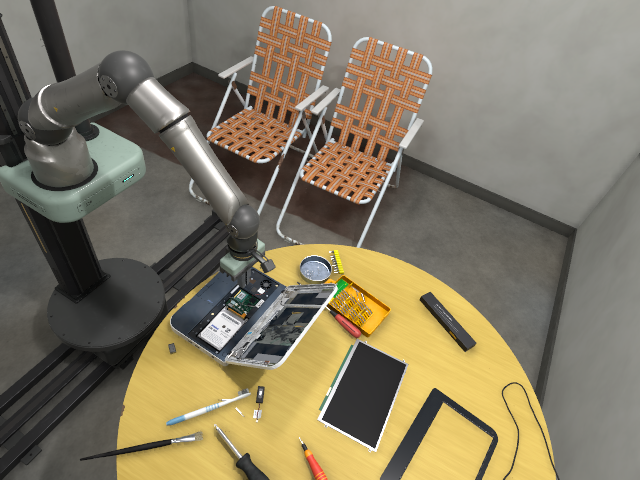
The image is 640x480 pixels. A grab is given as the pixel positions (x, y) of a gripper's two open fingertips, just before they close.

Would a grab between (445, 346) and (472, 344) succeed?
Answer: No

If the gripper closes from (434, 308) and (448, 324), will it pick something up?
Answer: No

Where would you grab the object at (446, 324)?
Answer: [[436, 328], [458, 318]]

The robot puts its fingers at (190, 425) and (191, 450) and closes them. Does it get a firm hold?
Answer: No

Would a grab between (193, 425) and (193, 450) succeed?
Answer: No

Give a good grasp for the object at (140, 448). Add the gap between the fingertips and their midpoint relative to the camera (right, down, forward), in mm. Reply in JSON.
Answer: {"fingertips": [[159, 431], [159, 457]], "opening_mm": 51, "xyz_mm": [-329, 419, 881]}

